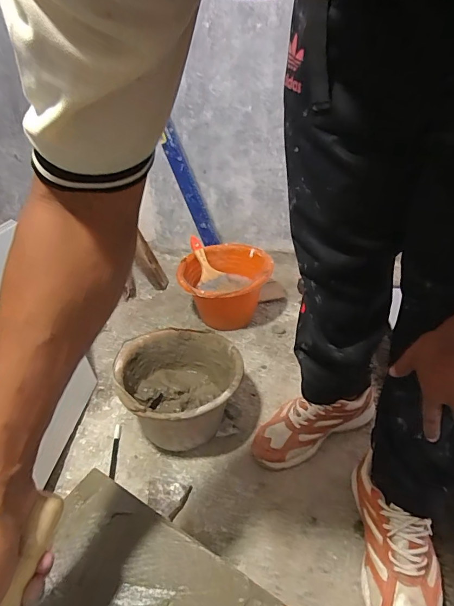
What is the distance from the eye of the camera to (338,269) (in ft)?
2.078

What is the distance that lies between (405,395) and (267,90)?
3.231 ft

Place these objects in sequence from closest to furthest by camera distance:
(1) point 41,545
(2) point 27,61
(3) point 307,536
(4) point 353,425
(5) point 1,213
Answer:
(2) point 27,61
(1) point 41,545
(3) point 307,536
(5) point 1,213
(4) point 353,425

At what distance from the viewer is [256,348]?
41.50 inches

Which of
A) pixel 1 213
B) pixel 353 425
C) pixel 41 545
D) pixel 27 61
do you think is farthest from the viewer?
pixel 353 425

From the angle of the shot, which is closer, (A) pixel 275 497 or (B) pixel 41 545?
(B) pixel 41 545

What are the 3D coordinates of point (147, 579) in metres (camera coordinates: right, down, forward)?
(-0.087, 0.301, 0.434)

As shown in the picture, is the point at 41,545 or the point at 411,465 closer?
the point at 41,545

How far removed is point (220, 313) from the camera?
3.685 ft

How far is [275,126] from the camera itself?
50.95 inches

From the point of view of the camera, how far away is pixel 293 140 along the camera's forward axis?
1.914 feet

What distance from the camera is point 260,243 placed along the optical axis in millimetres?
1507

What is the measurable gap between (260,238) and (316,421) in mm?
853

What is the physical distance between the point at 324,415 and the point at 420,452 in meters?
0.199

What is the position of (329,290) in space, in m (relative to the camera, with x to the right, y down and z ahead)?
(0.173, -0.021, 0.667)

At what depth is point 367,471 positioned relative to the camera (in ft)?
2.182

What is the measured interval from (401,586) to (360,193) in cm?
55.1

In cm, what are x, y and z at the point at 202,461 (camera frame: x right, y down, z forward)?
(-4.9, 31.1, 78.1)

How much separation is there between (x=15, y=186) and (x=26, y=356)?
0.627m

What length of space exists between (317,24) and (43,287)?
425mm

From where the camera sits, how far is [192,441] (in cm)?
78.4

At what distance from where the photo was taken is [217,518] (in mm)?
694

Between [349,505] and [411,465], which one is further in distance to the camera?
[349,505]
